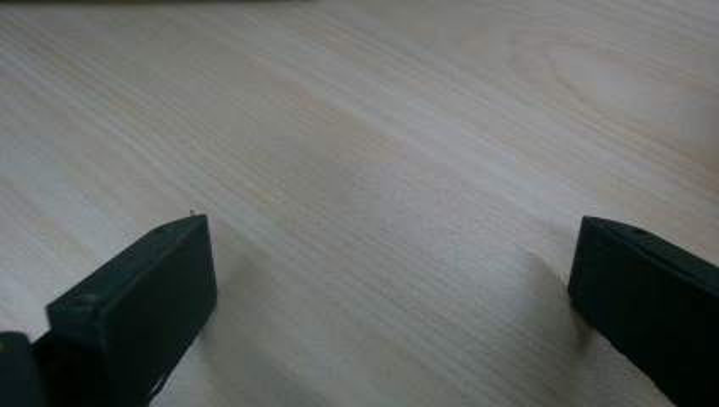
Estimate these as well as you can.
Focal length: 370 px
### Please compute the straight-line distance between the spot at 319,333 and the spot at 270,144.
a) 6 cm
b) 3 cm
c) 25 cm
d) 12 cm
a)

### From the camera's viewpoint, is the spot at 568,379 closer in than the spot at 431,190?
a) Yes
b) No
a)

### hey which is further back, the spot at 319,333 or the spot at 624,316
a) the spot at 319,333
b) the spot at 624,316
a)

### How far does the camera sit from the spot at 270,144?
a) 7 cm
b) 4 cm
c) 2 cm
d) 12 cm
d)

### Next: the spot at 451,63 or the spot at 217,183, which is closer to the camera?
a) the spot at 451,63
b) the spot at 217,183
b)

